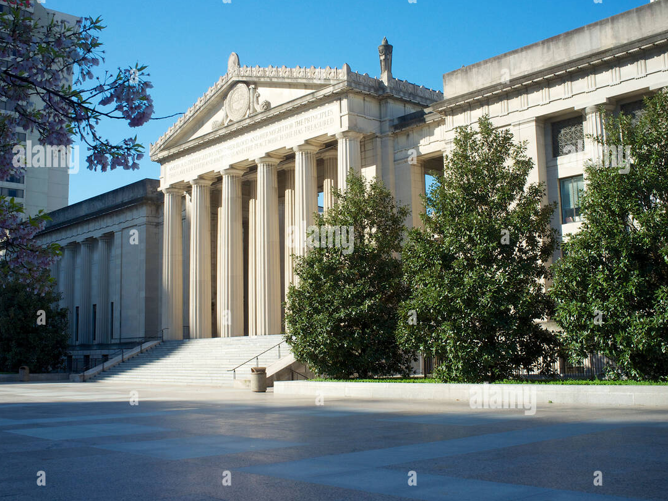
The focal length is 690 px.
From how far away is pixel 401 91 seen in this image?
133ft

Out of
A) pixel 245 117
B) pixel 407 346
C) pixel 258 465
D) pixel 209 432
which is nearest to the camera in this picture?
pixel 258 465

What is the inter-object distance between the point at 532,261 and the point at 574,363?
3.83 m

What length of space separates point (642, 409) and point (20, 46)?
15.2 m

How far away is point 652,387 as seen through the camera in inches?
682

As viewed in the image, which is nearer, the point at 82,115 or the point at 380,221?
the point at 82,115

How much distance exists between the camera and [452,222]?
2357 cm

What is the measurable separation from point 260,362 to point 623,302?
20.6 m

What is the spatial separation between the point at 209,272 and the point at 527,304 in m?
28.6

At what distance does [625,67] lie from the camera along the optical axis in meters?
28.8

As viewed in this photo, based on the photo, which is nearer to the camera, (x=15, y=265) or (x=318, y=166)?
(x=15, y=265)

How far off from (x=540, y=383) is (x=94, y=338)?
48015 millimetres

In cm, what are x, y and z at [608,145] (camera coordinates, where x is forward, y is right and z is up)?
(2155, 845, 322)

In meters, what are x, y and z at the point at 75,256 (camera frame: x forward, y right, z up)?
(65.65, -24.72, -0.62)

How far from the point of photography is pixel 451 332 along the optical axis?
22335 millimetres

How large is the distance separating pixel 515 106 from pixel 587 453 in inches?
974

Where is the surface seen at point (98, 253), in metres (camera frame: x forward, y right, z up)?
(61.70, -21.16, -0.30)

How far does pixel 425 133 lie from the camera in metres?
37.5

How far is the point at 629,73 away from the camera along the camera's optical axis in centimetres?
2867

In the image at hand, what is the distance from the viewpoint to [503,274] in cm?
2216

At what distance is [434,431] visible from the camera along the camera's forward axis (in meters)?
13.1

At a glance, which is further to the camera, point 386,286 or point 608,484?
point 386,286

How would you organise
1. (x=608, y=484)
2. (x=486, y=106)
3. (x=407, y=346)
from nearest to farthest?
(x=608, y=484) < (x=407, y=346) < (x=486, y=106)
